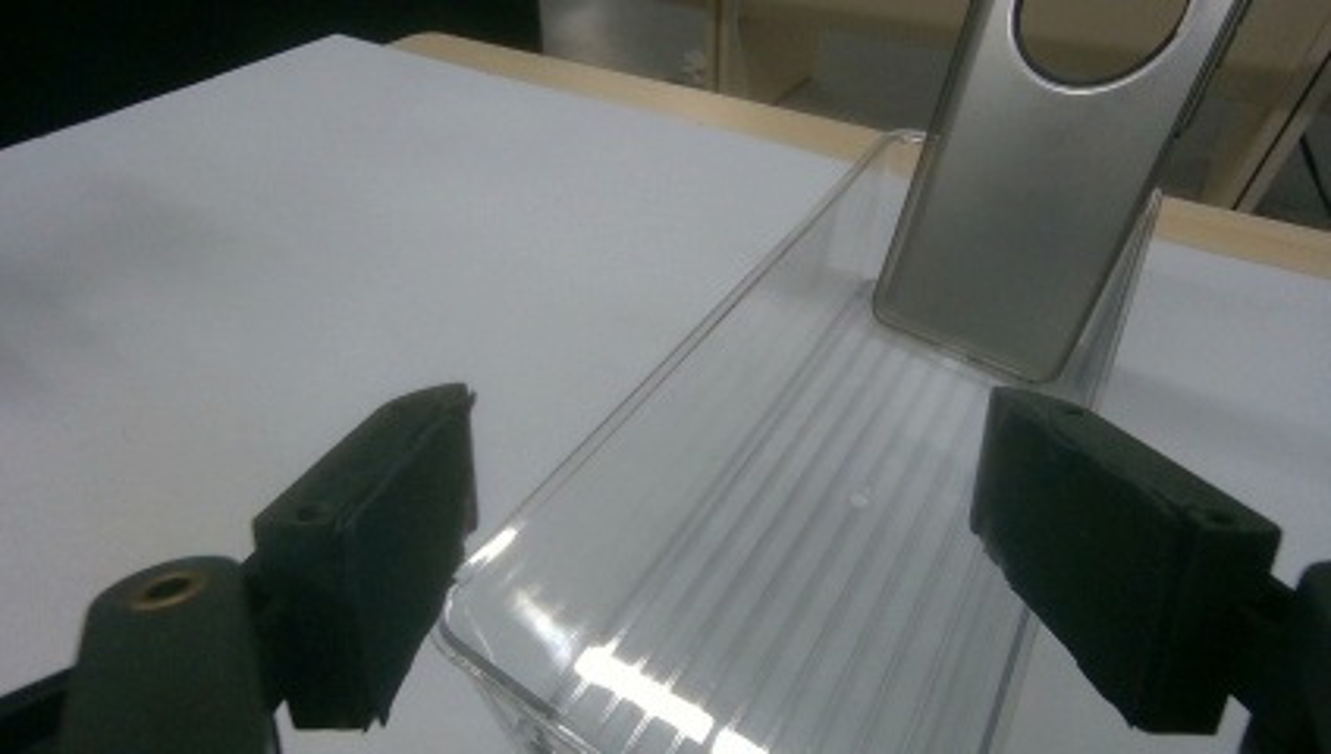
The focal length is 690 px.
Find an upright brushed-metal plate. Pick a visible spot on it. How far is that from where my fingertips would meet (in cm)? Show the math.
Where the fingertips would meet: pixel (719, 417), depth ≈ 11.2 cm
Upright brushed-metal plate: pixel (1043, 190), depth ≈ 24.7 cm
Ahead = object depth - fingertip depth = 24.7 - 11.2 = 13.5 cm
Right of the fingertips ≈ 12.9 cm
Down from the fingertips ≈ -7.5 cm
Total distance = sqrt(ahead^2 + right^2 + down^2) = sqrt(13.5^2 + 12.9^2 + (-7.5)^2) = 20.1 cm
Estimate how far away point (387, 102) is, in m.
0.504
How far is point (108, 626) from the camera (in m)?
0.055
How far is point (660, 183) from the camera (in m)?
0.400
